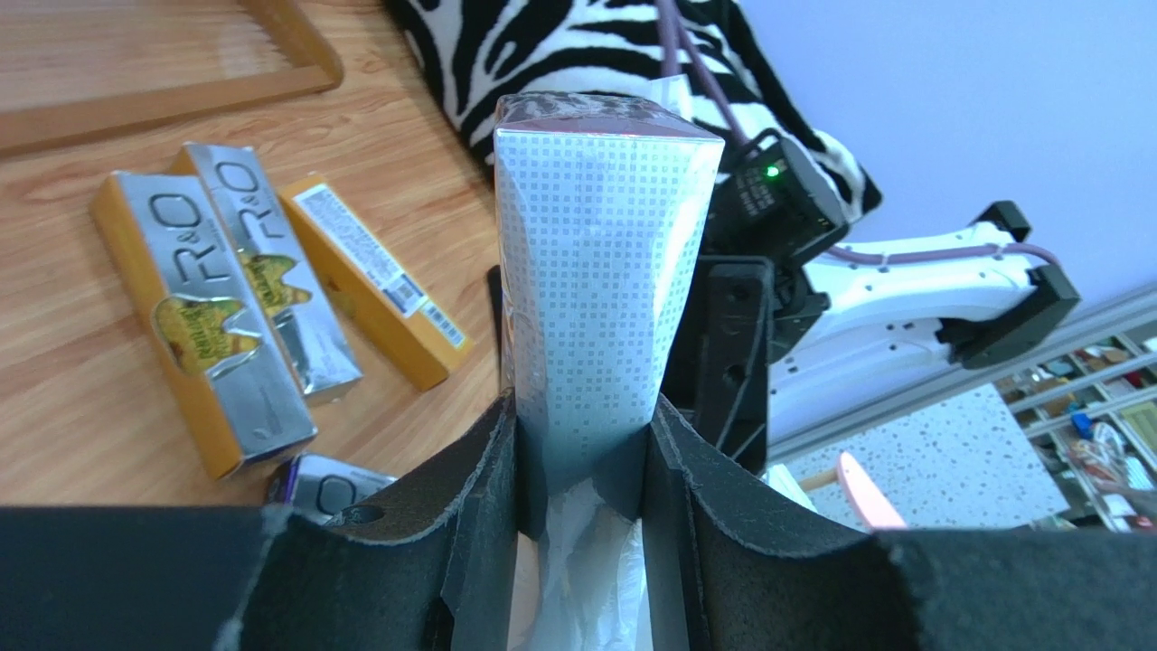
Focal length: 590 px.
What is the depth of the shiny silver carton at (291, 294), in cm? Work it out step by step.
Actual size: about 19.0 cm
Edge pixels: (203, 144), (347, 390)
Apparent size = sqrt((347 - 203)^2 + (390 - 144)^2) = 285 px
Depth = focal length * actual size / apparent size = 590 * 19.0 / 285 = 39.3 cm
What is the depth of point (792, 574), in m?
0.04
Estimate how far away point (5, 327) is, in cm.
29.8
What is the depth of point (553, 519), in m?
0.12
